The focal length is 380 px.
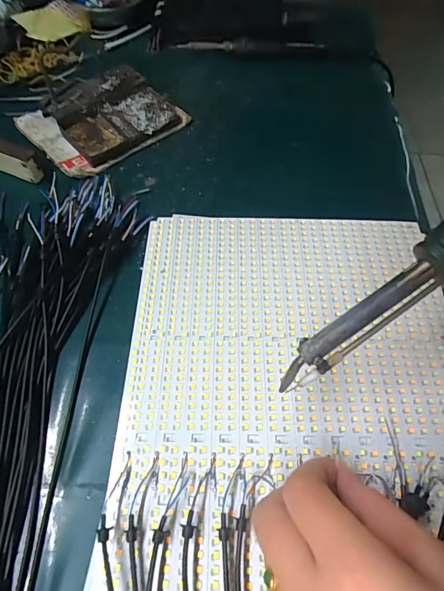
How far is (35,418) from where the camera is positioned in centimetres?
25.7

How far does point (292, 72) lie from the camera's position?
0.462 m

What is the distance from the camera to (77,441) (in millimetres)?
252

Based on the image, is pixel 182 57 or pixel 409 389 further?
pixel 182 57

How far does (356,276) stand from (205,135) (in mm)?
229

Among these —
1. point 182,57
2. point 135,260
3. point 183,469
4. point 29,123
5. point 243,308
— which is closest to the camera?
point 183,469

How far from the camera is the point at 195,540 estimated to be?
0.720 feet

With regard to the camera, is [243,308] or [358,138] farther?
[358,138]

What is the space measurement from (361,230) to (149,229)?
189 mm

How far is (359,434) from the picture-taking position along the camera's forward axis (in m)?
0.250

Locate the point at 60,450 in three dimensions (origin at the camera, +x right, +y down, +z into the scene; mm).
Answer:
(-106, 101, 250)

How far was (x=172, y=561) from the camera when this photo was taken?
21.5 cm

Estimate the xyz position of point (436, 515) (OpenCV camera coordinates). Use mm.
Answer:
(127, 130, 226)

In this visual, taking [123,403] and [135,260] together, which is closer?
[123,403]

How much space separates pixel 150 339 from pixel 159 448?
77mm

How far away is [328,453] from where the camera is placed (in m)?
0.244

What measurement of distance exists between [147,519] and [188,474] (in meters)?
0.033

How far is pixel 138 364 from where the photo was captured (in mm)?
276

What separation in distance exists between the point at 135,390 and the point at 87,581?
0.355 feet

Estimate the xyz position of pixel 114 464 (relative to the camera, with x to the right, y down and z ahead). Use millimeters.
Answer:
(-67, 106, 240)

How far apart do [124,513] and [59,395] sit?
0.091m

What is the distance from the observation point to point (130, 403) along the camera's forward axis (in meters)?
0.261

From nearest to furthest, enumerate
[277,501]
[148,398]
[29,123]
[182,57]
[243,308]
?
[277,501], [148,398], [243,308], [29,123], [182,57]
